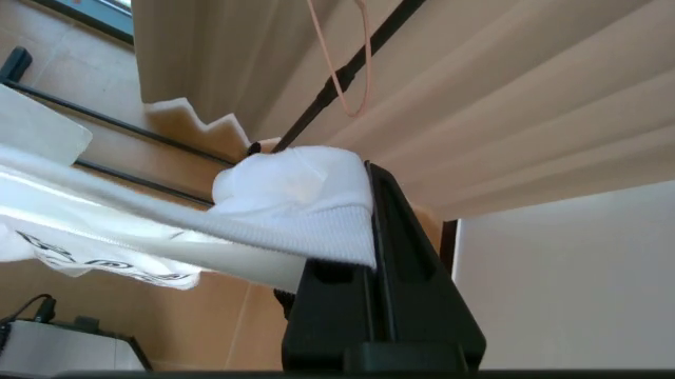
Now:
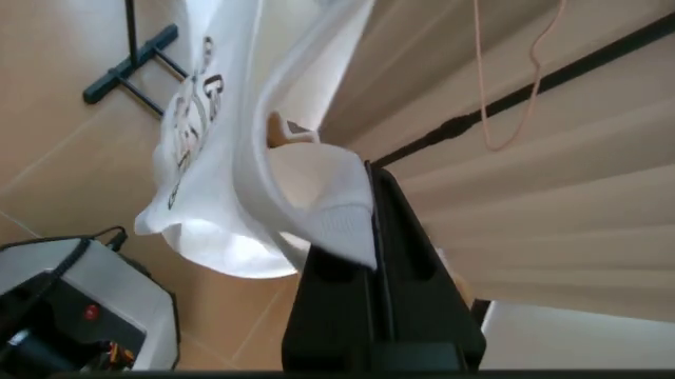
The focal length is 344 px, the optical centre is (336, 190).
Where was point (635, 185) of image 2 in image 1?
[542, 79]
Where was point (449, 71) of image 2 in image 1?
[325, 15]
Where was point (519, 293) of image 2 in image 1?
[478, 205]
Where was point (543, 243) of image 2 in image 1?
[482, 156]
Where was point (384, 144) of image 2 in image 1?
[299, 108]
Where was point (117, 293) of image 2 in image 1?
[67, 362]
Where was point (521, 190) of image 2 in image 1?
[442, 114]
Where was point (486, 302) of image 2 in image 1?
[454, 222]
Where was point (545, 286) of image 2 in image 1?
[498, 193]
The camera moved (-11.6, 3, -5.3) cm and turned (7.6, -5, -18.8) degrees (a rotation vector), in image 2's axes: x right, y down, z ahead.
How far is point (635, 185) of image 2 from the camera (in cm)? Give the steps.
In image 1: (542, 79)
Lens distortion: small
With the camera's turn undone = (542, 79) rotated by (-7.6, 5, 18.8) degrees = (599, 201)
Shift in x = 599 − 635 = -36 px
Pixels from centre = 599 − 336 = 263 px
Depth = (focal length × move right − pixels from centre × move ahead) ÷ shift = (344 × (-11.6) − 263 × (-5.3)) ÷ (-36) = (-3990.4 − (-1393.9)) ÷ (-36) = -2596.5 ÷ (-36) = 72.1 cm
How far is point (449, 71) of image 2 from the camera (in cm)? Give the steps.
In image 1: (325, 15)
Lens distortion: small
With the camera's turn undone = (325, 15) rotated by (-7.6, 5, 18.8) degrees = (401, 77)
Shift in x = 401 − 449 = -48 px
Pixels from centre = 401 − 336 = 65 px
Depth = (focal length × move right − pixels from centre × move ahead) ÷ shift = (344 × (-11.6) − 65 × (-5.3)) ÷ (-48) = (-3990.4 − (-344.5)) ÷ (-48) = -3645.9 ÷ (-48) = 76.0 cm
